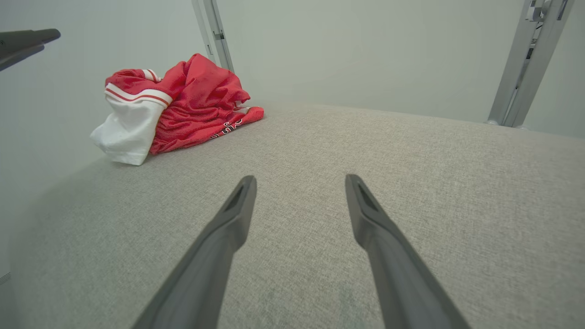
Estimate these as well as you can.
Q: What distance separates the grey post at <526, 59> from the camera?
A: 464 millimeters
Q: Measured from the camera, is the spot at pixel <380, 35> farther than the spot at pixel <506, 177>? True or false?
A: true
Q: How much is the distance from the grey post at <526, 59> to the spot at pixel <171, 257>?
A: 740 millimeters
